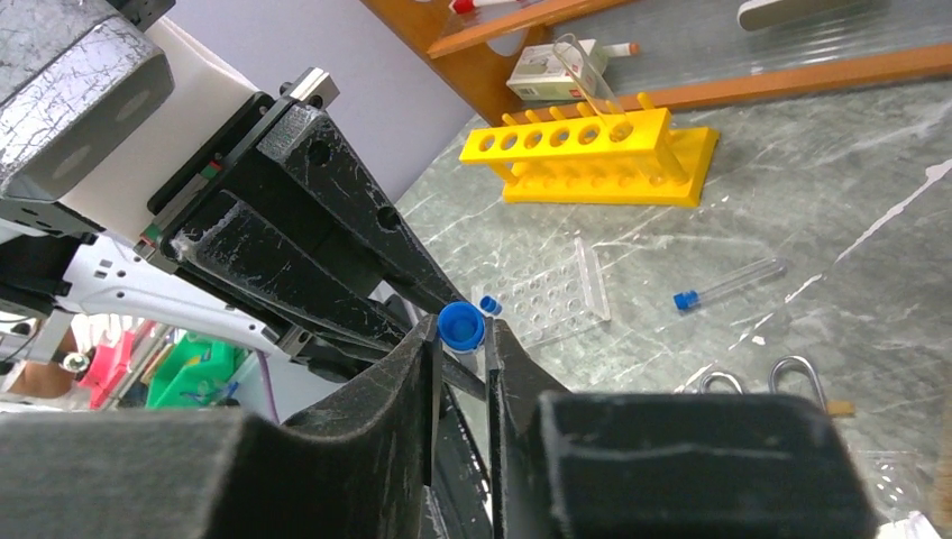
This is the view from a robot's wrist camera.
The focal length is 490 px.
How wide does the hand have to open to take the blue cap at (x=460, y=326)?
1.3 centimeters.
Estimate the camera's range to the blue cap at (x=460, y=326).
13.4 centimeters.
